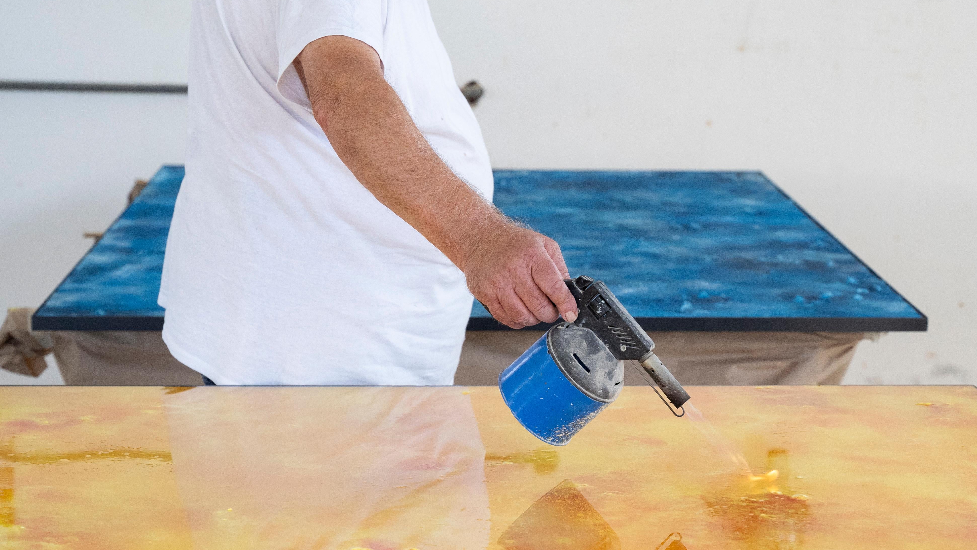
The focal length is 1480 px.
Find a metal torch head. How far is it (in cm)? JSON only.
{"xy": [623, 335], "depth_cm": 137.9}
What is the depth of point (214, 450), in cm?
146.2
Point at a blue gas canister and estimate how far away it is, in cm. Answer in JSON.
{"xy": [583, 366], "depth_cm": 139.5}
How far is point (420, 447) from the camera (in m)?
1.48
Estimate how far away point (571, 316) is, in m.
1.39
